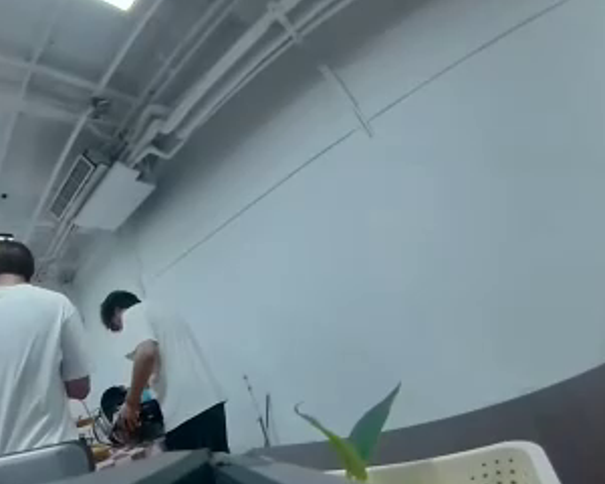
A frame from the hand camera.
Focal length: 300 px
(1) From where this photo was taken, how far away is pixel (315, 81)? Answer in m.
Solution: Around 2.117 m.
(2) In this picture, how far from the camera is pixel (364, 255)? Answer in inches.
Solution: Around 72.7 in.
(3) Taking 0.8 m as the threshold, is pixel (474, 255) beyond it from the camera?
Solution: Yes.
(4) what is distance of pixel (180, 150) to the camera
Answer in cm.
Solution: Around 271.7 cm.
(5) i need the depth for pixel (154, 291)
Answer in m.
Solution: Around 2.731 m.
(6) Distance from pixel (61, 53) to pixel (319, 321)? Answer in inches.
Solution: Around 105.6 in.
